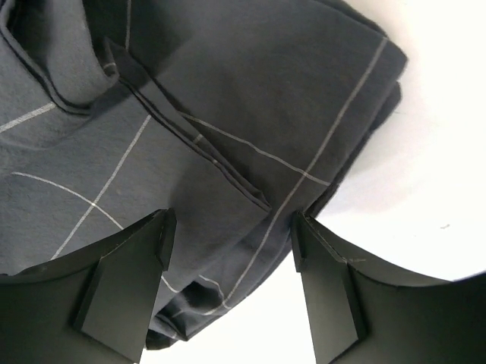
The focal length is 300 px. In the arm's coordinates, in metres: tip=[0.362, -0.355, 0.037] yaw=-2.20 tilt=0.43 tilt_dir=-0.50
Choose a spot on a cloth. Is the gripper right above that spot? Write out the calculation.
Cloth: pixel (228, 111)
Where the gripper would land: (230, 218)
Gap right in the picture ≈ 0.000 m
Gap up in the picture ≈ 0.052 m
Picture right, in the arm's axes = (cos(yaw), sin(yaw)) = (cos(-2.20), sin(-2.20)) = (-0.589, -0.808)
Picture up, in the arm's axes = (-sin(yaw), cos(yaw)) = (0.808, -0.589)
Move = gap right · picture right + gap up · picture up = 0.000 · (-0.589, -0.808) + 0.052 · (0.808, -0.589) = (0.042, -0.031) m
New position = tip + move = (0.362, -0.355) + (0.042, -0.031) = (0.404, -0.386) m
Length of the move = √(0.042² + (-0.031)²) = 0.052 m
Lined up (within 0.02 m)? 0.052 ≥ 0.02, so no
